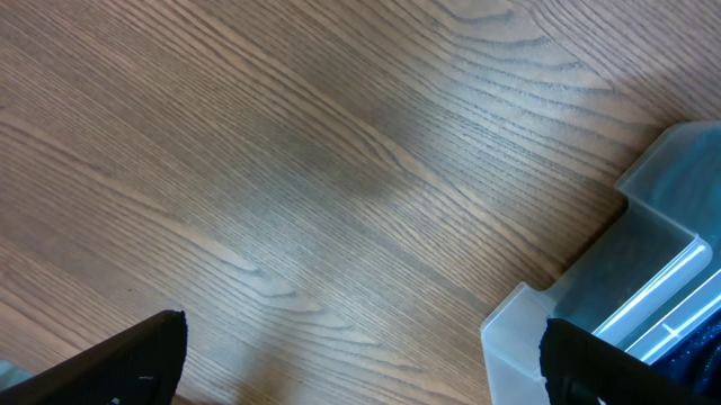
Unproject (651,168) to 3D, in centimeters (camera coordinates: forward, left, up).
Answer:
(26.3, -21.0, 2.6)

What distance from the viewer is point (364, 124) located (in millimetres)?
286

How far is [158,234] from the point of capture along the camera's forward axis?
1.091 feet

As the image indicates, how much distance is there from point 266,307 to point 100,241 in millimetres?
167

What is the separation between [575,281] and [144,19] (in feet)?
1.282

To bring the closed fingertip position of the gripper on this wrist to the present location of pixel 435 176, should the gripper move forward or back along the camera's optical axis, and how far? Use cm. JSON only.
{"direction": "forward", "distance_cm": 19.8}

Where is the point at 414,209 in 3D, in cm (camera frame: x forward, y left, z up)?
(30.4, -4.3, -0.5)

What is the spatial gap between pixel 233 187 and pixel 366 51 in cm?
15.6

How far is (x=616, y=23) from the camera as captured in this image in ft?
0.821

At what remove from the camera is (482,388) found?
352 mm

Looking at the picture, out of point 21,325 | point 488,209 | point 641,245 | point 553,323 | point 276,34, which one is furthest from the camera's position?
point 21,325

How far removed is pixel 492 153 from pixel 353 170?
0.363ft

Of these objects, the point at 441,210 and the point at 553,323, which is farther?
the point at 441,210

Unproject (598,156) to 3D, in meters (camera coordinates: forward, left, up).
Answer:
(0.278, -0.181, 0.036)

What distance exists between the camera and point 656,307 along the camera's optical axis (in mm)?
202

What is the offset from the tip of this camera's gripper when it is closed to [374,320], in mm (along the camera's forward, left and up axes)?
(244, -12, -74)

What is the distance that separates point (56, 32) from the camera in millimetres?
286

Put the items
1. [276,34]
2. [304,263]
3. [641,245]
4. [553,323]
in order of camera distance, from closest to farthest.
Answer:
1. [553,323]
2. [641,245]
3. [276,34]
4. [304,263]

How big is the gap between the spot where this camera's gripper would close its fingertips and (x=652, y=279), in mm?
191

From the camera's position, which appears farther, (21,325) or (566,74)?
(21,325)

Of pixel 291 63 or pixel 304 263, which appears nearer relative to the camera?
pixel 291 63

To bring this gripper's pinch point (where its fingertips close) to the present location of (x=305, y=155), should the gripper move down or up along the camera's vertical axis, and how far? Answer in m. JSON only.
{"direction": "up", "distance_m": 0.073}

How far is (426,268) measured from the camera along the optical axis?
1.046 feet

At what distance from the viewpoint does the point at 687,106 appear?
262mm

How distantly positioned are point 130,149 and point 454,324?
1.064ft

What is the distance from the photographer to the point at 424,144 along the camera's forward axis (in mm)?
287

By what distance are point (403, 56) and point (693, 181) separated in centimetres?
20.7
